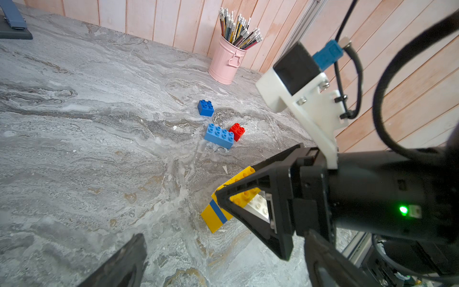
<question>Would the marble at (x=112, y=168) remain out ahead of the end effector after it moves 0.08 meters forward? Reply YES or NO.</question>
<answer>YES</answer>
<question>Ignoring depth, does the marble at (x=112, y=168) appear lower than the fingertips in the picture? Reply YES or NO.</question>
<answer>NO</answer>
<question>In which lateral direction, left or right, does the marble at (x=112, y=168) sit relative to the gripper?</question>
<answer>left</answer>
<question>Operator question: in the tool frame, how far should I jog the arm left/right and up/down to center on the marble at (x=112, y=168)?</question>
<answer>left by 0.161 meters / down by 0.042 meters</answer>
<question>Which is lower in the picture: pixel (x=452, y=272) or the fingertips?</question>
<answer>pixel (x=452, y=272)</answer>
